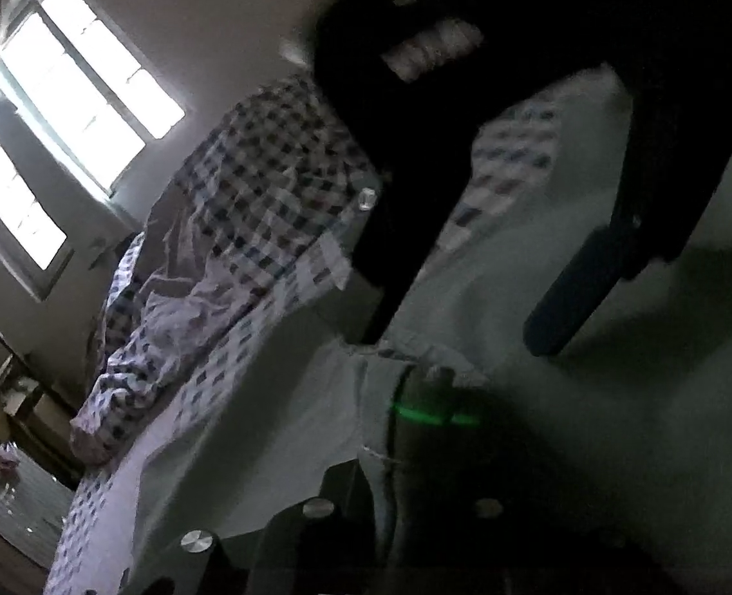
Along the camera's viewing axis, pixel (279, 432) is 0.233 m out.
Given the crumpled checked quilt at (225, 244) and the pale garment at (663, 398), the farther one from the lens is the crumpled checked quilt.
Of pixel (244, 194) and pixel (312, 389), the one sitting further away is pixel (244, 194).
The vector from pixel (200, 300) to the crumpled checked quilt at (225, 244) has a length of 0.129 m.
